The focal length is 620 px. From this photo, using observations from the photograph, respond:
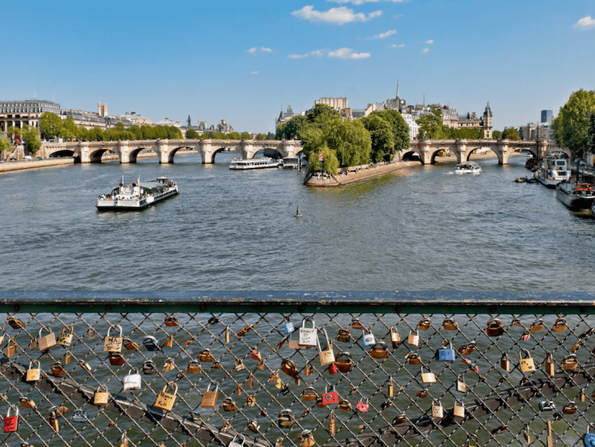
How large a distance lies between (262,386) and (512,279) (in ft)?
60.2

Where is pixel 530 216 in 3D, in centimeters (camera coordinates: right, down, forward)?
(1324, -40, 3568)

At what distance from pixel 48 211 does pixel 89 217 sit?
3618mm

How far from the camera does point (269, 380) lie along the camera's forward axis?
299 cm

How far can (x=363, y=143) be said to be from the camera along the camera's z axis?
6260 cm

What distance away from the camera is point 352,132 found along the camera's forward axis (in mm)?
60888

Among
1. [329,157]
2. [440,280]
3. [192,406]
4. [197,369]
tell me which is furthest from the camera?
[329,157]

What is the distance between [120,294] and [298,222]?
98.6ft

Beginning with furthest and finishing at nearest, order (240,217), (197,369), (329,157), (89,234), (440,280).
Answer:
(329,157), (240,217), (89,234), (440,280), (197,369)

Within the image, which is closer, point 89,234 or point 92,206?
point 89,234

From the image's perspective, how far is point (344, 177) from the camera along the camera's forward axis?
187 ft

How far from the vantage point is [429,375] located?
296cm

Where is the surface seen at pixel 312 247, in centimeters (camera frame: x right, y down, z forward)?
(61, 100, 2561)

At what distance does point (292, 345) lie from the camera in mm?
2759

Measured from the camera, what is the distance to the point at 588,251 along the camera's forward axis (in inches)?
990

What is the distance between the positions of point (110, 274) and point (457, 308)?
19.2 m

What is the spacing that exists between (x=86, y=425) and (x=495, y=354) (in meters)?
8.22

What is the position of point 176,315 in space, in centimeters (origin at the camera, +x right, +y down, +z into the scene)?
(-279, 212, 1406)

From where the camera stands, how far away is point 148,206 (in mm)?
40945

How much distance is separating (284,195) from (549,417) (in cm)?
3990

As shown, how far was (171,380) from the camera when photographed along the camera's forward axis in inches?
436

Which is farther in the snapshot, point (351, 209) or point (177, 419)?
point (351, 209)

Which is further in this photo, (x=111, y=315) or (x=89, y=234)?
(x=89, y=234)
